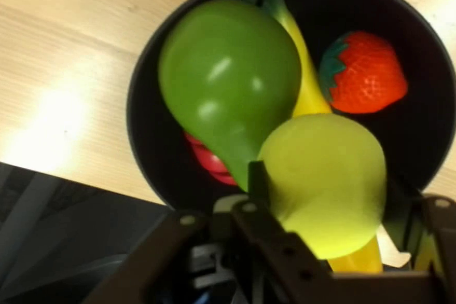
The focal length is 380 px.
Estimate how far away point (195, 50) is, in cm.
18.3
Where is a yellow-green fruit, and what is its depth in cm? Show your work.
Location: (323, 176)
Endpoints: (312, 114), (345, 256)
Size in the image = √((345 − 312)² + (256 − 114)²) = 146 px
True size ≈ 6.1 cm
Depth = focal length × true size ÷ size in the image = 380 × 6.1 ÷ 146 = 15.9 cm
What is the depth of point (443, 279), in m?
0.088
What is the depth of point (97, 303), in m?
0.085
